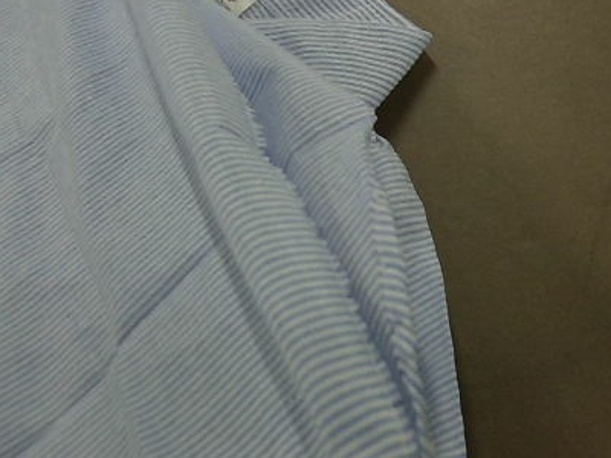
the depth at pixel (248, 292) (centimeters)?
20.7 cm
In terms of distance to the camera, which is greater: pixel (364, 258) or pixel (546, 95)?
pixel (546, 95)
Tell me how far into the scene pixel (252, 64) sits, measured from the camera. In centimeters, please.
25.1 cm
In this picture, how far from the camera is pixel (89, 203) (centimeters)?
25.2 cm
I need to know if pixel (544, 64) is closer than 52 cm to the camera. True or false?
true
Pixel (575, 212) is how far from the camera (centimeters)?
22.5 cm
